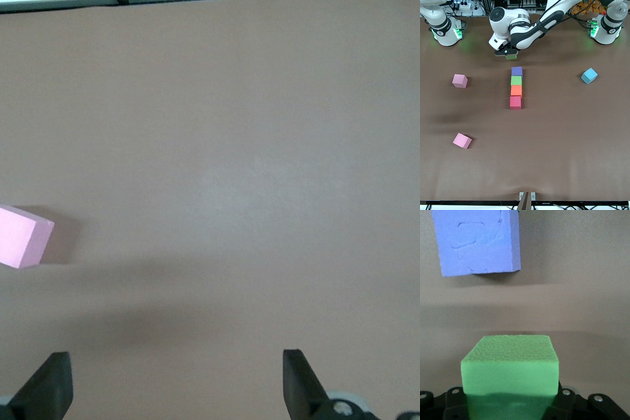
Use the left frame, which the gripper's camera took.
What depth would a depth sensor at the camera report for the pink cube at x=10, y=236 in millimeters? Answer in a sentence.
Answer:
Measured from the camera, the pink cube at x=10, y=236 is 412 millimeters away.
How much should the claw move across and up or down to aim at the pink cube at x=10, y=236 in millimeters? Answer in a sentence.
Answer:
Lining up the fingers on the pink cube at x=10, y=236 means moving them 207 millimeters left and 17 millimeters up.
